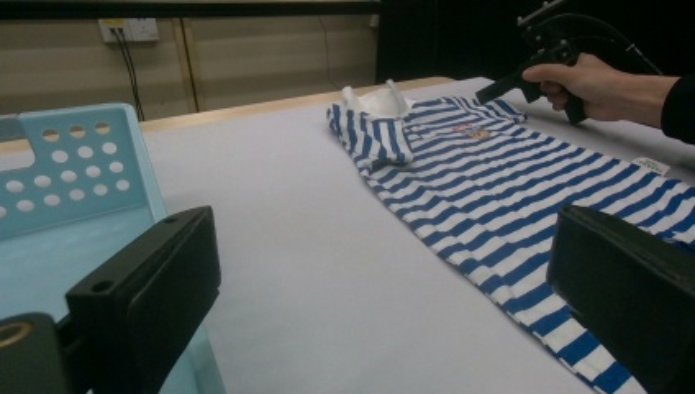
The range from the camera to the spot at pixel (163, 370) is 6.8 centimeters.
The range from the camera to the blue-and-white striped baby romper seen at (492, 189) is 34.1 centimeters.
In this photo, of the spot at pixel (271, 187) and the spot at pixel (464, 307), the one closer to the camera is the spot at pixel (464, 307).
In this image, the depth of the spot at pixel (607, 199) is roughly 33.4 centimeters.
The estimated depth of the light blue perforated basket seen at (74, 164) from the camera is 25.3 centimeters.
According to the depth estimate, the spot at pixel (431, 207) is 30.8 centimeters from the camera.
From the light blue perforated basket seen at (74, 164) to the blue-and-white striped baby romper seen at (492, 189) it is 34.7 centimeters.
